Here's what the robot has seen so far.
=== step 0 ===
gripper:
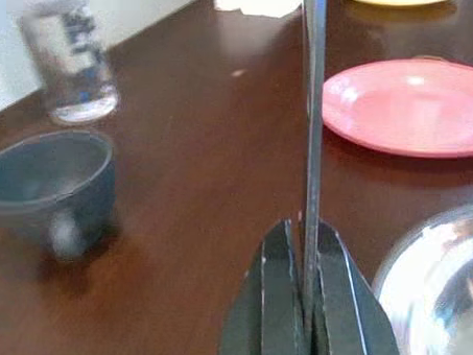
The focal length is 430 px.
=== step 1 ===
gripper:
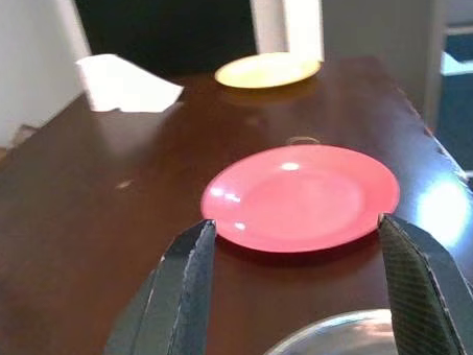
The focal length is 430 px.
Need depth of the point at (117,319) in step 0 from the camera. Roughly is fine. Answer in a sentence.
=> The distance from the camera to the point at (117,319) in step 0 is 24 centimetres.
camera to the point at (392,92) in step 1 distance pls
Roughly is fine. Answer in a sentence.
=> The range from the camera to the point at (392,92) in step 1 is 71 centimetres.
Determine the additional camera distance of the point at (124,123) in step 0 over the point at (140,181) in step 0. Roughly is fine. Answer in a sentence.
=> From the camera, the point at (124,123) in step 0 is more distant than the point at (140,181) in step 0 by 9 centimetres.
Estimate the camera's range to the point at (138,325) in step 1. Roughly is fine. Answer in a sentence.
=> The point at (138,325) in step 1 appears at a camera distance of 7 centimetres.
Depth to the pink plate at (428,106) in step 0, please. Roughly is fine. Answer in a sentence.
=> Looking through the camera, the pink plate at (428,106) in step 0 is about 38 centimetres away.
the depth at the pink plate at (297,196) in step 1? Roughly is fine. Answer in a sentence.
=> Seen from the camera, the pink plate at (297,196) in step 1 lies at a depth of 47 centimetres.
